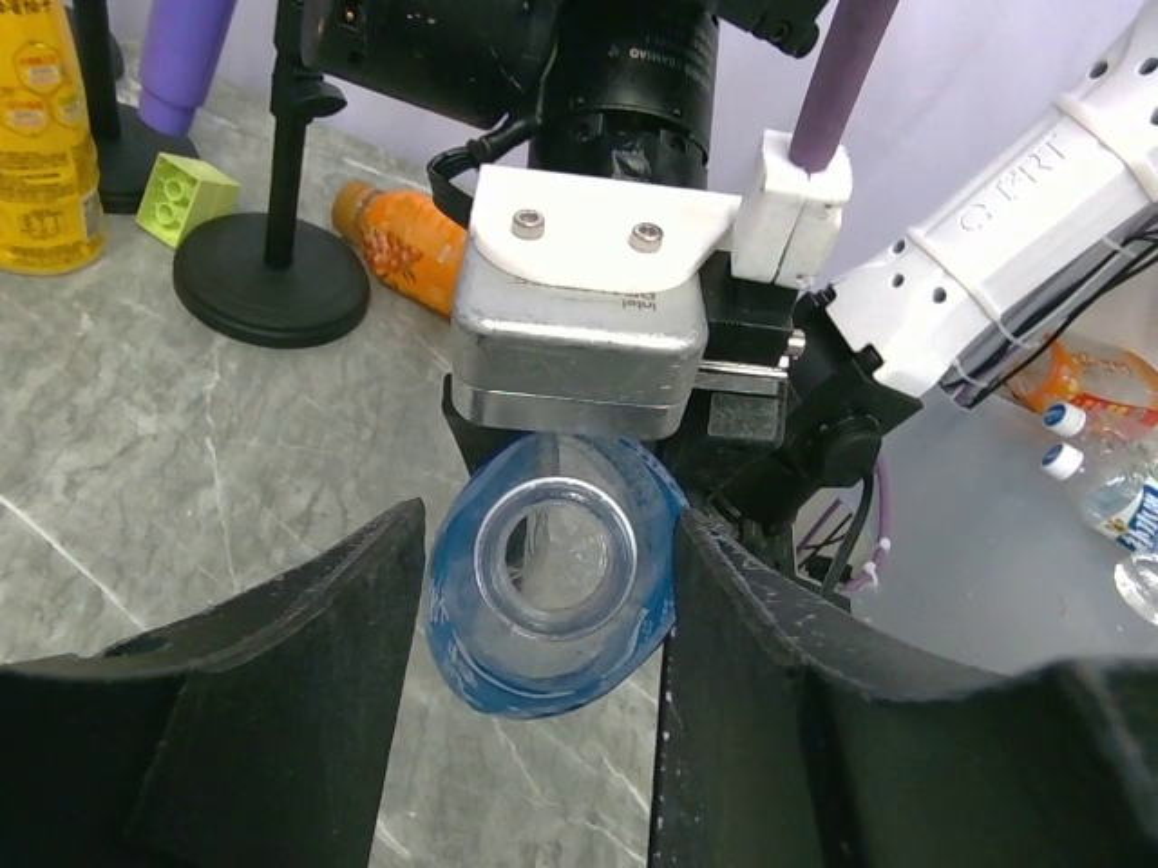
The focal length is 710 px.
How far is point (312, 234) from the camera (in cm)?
46.9
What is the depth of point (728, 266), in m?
0.119
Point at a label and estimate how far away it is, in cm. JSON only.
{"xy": [1131, 528], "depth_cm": 60.0}
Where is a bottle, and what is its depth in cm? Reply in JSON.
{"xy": [411, 245], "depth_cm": 46.6}
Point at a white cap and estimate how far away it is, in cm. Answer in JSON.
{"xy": [1063, 460], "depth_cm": 62.7}
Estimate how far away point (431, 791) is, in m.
0.299
